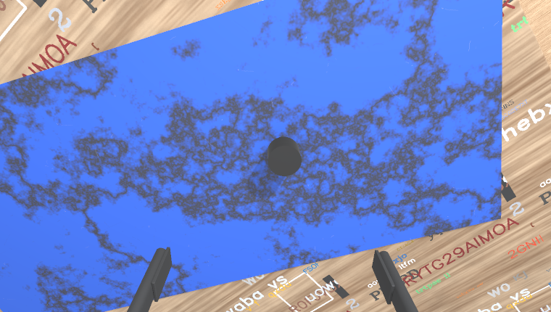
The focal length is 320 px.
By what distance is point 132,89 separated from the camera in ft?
1.045

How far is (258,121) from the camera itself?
338 millimetres

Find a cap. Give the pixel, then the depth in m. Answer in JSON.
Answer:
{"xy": [283, 157], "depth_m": 0.328}

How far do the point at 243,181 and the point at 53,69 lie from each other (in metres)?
0.223

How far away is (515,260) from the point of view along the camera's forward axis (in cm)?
43.5

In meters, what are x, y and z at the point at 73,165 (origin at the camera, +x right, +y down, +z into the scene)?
(-0.225, 0.011, 0.351)

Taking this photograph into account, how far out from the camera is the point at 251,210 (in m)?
0.384

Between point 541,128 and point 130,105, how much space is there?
443 millimetres

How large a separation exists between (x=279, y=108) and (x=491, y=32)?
216 mm

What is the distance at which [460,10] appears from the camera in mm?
300

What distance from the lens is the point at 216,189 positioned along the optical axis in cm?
37.0

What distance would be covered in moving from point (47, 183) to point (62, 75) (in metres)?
0.130

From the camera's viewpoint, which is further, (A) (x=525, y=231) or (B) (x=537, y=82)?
(A) (x=525, y=231)

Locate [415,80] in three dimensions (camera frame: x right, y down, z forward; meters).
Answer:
(0.142, -0.076, 0.326)

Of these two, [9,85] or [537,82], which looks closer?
[9,85]

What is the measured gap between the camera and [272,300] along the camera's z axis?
17.71 inches

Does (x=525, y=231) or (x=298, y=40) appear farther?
(x=525, y=231)

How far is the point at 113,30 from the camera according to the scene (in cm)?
29.7
